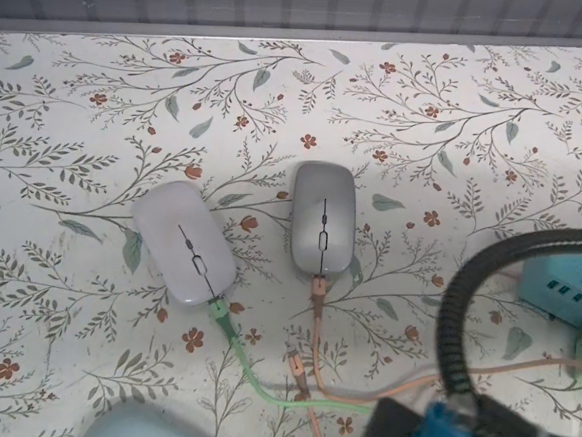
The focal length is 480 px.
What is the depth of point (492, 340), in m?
0.402
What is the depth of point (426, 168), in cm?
49.2
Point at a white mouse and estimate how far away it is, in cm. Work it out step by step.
Pixel: (175, 224)
Edge pixels: (156, 188), (214, 298)
Size in the image = √((214 − 156)² + (298 − 188)²) = 124 px
True size ≈ 10.4 cm
Distance = focal length × true size / size in the image = 480 × 10.4 / 124 = 40.3 cm
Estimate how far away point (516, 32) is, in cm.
66.4
